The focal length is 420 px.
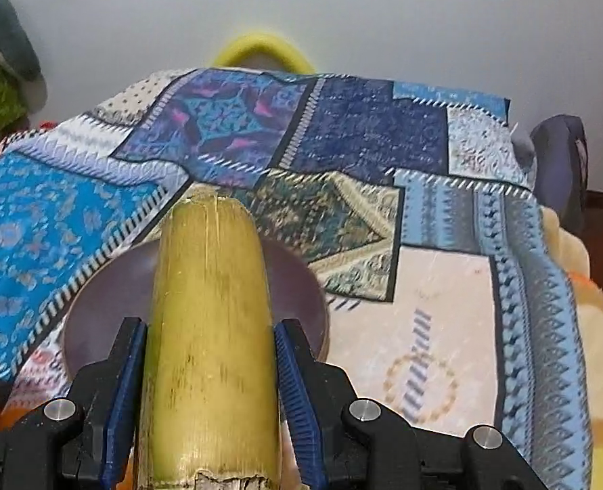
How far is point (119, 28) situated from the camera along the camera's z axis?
1.21 m

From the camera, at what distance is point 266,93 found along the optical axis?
1.978ft

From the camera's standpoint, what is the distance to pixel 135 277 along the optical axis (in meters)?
0.32

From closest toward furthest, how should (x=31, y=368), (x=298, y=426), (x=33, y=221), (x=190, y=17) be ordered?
(x=298, y=426)
(x=31, y=368)
(x=33, y=221)
(x=190, y=17)

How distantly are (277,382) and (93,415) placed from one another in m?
0.05

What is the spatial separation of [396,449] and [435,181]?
443 millimetres

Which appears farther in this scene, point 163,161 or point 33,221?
point 163,161

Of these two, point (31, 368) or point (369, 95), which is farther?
point (369, 95)

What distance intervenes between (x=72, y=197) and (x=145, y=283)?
17.3 centimetres

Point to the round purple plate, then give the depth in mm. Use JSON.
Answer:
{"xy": [304, 303], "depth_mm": 301}

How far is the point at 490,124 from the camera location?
0.52 meters

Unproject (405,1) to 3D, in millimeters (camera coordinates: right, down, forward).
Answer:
(359, -733, 1119)

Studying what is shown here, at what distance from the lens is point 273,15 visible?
3.882ft

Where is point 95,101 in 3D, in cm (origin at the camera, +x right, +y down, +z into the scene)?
(-76.7, -55.5, 139.0)

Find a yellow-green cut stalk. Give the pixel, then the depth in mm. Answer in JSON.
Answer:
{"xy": [210, 357], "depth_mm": 91}

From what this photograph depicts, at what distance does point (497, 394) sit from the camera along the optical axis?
263 mm

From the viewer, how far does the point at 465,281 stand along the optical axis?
34.9 cm

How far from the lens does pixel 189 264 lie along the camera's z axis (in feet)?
0.37

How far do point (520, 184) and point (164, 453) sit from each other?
500 mm
